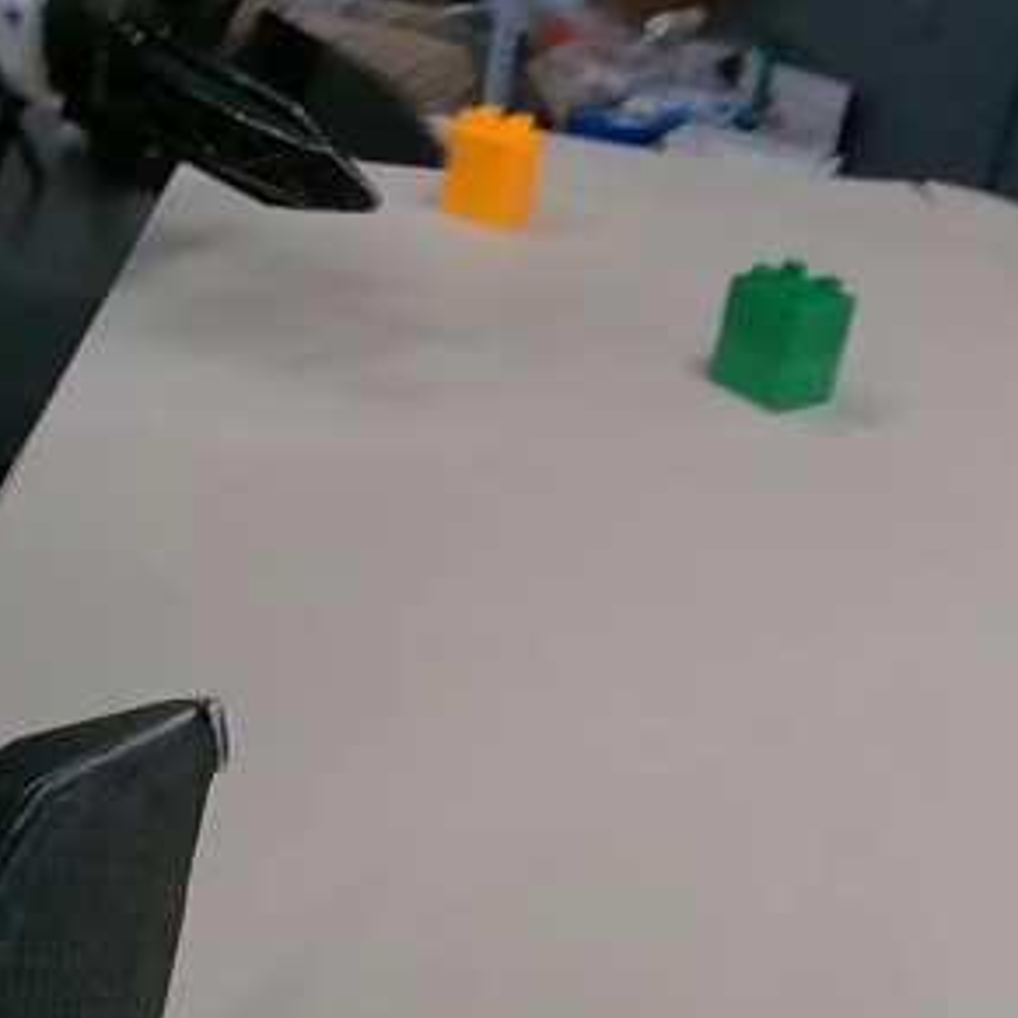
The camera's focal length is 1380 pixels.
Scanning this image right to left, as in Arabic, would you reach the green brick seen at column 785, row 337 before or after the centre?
Before
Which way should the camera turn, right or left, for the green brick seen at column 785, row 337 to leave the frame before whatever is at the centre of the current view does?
Left
